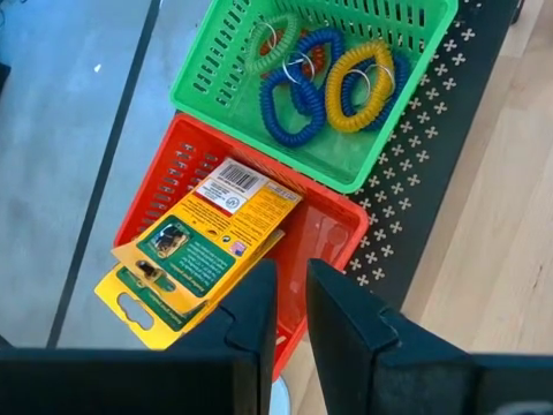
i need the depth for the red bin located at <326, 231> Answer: 26.2 cm
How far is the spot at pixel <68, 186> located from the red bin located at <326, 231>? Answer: 192.8 cm
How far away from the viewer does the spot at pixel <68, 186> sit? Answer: 184.0 cm
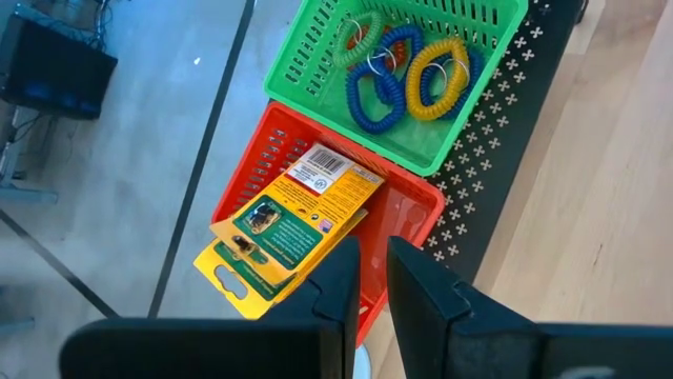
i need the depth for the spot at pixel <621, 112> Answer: 32.8 cm
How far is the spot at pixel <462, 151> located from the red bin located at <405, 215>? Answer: 6.2 cm
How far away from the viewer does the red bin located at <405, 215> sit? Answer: 25.8 cm
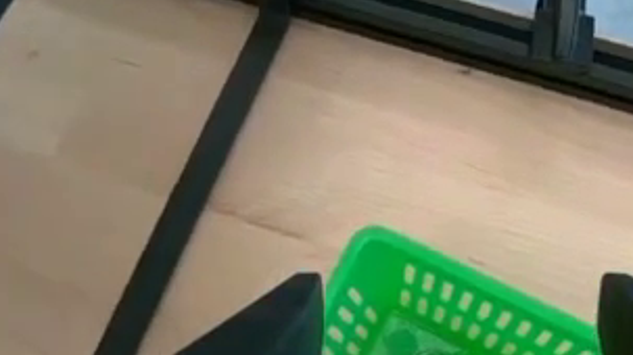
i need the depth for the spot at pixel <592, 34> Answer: 27.7 cm
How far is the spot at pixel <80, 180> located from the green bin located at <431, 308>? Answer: 16.2 cm
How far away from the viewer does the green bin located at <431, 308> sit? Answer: 24.6 cm
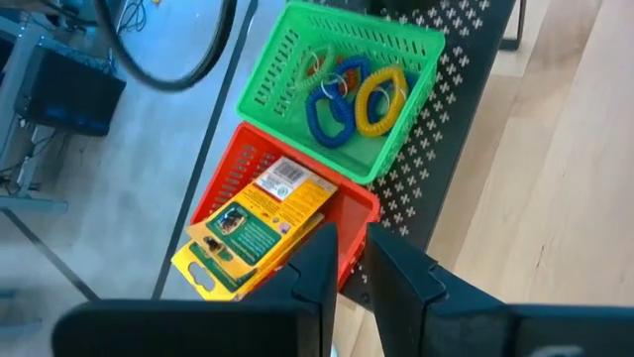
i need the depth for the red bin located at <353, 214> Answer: 28.0 cm
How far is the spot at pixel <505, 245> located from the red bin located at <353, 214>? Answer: 19.5 cm
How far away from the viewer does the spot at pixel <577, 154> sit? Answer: 33.4 cm
